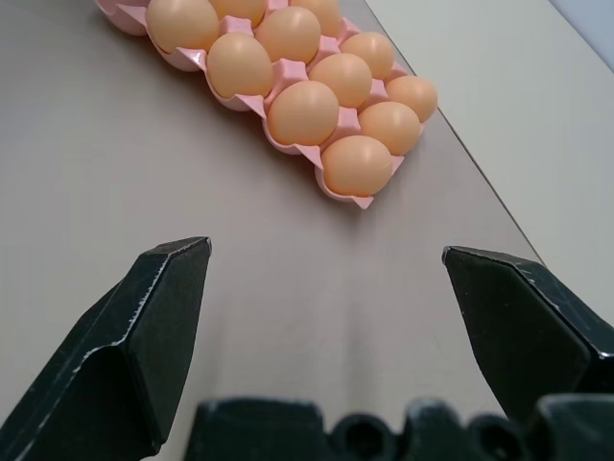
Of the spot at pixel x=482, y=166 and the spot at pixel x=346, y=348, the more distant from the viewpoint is the spot at pixel x=482, y=166.
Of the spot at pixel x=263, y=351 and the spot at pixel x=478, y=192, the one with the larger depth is the spot at pixel x=478, y=192.
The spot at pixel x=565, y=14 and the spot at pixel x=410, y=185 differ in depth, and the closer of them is the spot at pixel x=410, y=185.
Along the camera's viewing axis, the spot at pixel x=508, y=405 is 7.5 centimeters out.
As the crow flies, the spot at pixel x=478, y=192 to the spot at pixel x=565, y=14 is 43.9 centimeters.
